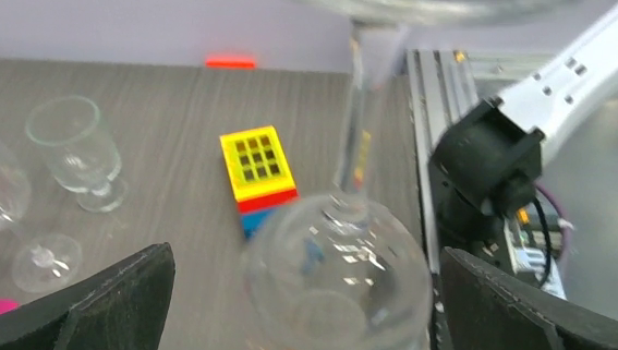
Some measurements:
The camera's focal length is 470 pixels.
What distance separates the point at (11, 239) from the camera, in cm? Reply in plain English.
Relative to the camera, the point at (11, 239) sits at a depth of 49.8cm.
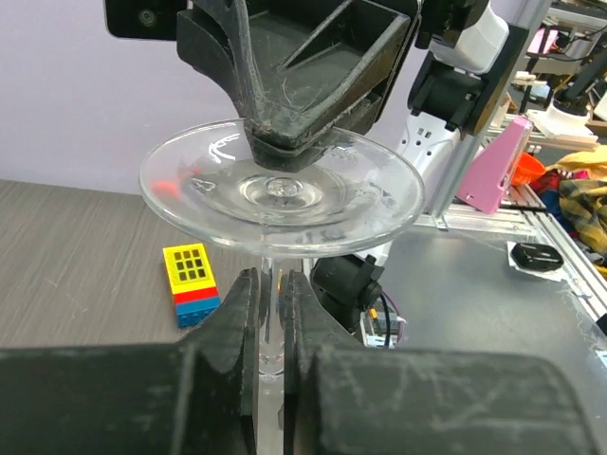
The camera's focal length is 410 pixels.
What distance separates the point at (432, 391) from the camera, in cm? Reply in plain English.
Relative to the camera, the point at (432, 391) sits at a depth of 3.2cm.
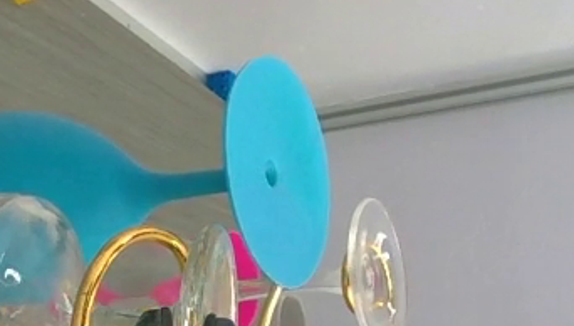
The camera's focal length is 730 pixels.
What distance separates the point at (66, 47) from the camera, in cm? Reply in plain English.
Relative to the camera, the point at (66, 47) sits at a depth of 68.2cm.
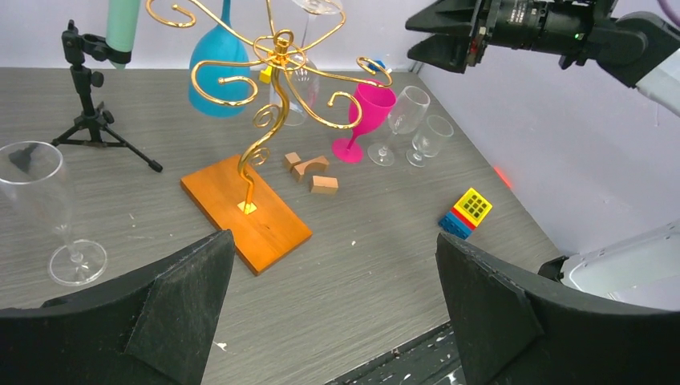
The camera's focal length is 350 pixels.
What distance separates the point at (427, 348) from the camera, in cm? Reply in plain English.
Relative to the camera, the point at (427, 348) sits at a depth of 56.5cm.
